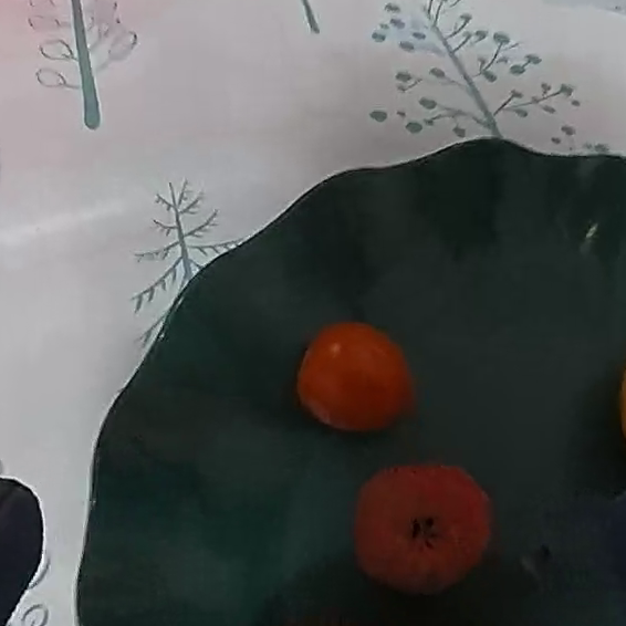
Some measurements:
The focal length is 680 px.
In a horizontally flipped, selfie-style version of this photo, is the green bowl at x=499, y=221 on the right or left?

Left.

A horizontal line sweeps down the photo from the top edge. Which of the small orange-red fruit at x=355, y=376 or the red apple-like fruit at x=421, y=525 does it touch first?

The small orange-red fruit.

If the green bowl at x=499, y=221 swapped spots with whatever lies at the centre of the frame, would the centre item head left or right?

Right.

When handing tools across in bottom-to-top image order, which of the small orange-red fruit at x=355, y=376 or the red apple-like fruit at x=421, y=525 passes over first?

The red apple-like fruit.

